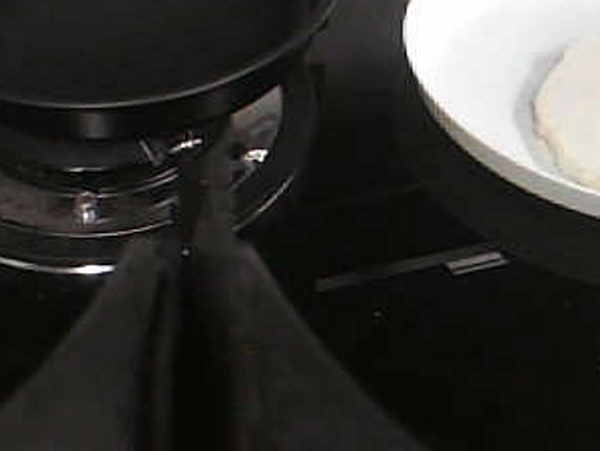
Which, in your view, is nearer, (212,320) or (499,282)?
(212,320)

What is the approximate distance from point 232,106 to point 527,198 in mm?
136

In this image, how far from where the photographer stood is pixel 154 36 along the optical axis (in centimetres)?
35.8

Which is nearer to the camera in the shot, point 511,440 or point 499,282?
point 511,440

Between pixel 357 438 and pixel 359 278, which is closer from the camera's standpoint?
pixel 357 438

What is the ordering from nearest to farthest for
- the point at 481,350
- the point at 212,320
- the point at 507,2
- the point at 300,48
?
the point at 212,320
the point at 300,48
the point at 481,350
the point at 507,2

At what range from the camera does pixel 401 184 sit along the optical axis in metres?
0.393

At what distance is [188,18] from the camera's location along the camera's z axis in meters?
0.365

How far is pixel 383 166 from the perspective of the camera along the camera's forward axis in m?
0.400

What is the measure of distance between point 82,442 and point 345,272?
288 mm

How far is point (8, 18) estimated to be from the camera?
0.362 metres

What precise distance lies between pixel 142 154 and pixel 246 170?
4.3cm

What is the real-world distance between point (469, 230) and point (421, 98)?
0.077 m

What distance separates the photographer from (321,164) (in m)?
0.398

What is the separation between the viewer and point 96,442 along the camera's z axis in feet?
0.248

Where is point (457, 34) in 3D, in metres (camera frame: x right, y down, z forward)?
(0.071, -0.085, 0.441)

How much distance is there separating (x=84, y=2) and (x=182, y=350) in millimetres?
294

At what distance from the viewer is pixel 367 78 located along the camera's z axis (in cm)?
43.7

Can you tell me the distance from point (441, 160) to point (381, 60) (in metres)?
0.067

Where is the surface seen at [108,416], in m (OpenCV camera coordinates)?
(-0.015, 0.015, 0.080)

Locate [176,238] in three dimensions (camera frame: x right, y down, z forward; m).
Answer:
(-0.016, 0.002, 0.131)

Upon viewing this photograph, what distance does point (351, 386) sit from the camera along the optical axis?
0.289 ft

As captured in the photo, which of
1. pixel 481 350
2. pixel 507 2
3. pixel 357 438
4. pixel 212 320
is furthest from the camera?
pixel 507 2
